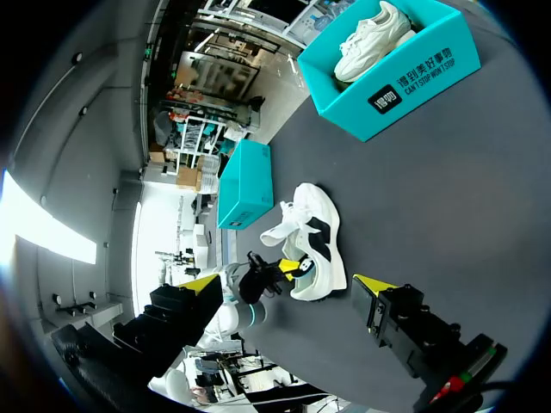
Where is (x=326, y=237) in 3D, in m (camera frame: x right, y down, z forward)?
(0.088, 0.058, 0.395)

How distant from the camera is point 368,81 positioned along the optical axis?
0.211m

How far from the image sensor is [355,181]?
1.251 feet

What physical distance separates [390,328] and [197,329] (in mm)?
90

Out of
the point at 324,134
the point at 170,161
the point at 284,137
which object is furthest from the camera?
the point at 170,161

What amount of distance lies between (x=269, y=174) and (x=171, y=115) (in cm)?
313.5

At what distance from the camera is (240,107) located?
122.60 inches

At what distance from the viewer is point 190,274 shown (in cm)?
345.1

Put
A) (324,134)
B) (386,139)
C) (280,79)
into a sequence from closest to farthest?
1. (386,139)
2. (324,134)
3. (280,79)

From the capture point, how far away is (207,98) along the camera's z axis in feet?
8.954

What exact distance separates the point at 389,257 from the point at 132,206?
216.22 inches

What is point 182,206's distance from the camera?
4183 mm

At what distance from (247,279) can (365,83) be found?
45.7 centimetres

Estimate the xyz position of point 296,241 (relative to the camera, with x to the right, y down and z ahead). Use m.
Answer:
(0.020, 0.063, 0.384)

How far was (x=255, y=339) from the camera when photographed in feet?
2.428

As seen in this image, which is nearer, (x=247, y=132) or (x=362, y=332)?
(x=362, y=332)

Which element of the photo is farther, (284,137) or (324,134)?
(284,137)

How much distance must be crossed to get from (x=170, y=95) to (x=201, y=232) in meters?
2.591

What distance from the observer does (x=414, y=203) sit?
262 millimetres

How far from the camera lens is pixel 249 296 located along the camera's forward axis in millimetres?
379

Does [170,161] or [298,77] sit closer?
[298,77]

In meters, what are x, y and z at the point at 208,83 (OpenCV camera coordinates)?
(-2.284, -3.725, 3.920)

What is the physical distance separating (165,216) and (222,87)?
13.182 feet
